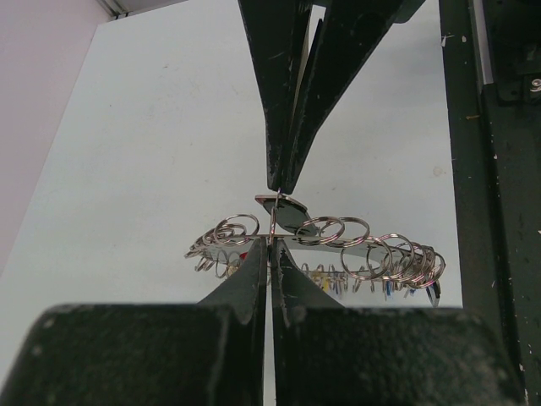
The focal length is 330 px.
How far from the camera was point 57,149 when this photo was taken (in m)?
0.642

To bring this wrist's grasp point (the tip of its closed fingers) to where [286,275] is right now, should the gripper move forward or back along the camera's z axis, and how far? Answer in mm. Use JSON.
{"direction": "back", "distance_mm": 52}

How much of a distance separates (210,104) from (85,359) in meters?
0.555

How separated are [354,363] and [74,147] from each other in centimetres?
72.3

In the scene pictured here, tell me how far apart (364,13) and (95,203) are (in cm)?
57.2

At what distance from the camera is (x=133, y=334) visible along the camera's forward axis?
0.105ft

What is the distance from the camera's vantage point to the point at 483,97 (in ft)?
1.303

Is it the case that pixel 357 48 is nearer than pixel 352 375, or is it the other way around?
pixel 352 375

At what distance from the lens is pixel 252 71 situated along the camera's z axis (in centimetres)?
54.3

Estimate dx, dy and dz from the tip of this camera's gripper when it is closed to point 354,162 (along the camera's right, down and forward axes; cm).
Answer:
(10.6, -7.2, 27.3)

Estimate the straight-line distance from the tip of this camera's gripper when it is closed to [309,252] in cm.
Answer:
25.9

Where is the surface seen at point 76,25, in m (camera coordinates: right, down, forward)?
(-0.426, -0.389, 0.707)

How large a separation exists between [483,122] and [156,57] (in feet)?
1.881

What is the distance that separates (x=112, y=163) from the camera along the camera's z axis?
57.7 cm

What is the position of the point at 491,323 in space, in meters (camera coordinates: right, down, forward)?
(0.213, 0.115, 0.319)

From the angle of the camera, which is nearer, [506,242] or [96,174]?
[506,242]

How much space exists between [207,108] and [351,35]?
0.485 m

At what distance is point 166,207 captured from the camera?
502 millimetres

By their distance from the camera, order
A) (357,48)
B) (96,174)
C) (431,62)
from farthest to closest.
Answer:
1. (96,174)
2. (431,62)
3. (357,48)

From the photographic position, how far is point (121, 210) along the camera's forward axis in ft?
1.745

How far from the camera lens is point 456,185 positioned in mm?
379

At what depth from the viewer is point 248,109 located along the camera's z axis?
51.6 cm

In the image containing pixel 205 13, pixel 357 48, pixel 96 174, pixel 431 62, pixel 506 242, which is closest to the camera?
pixel 357 48

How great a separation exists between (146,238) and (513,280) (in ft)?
1.510

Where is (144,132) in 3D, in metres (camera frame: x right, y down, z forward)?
(-0.227, -0.128, 0.578)

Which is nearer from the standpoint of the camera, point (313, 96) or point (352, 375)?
point (352, 375)

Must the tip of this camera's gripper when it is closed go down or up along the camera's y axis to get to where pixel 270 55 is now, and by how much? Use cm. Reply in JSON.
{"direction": "up", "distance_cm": 6.5}
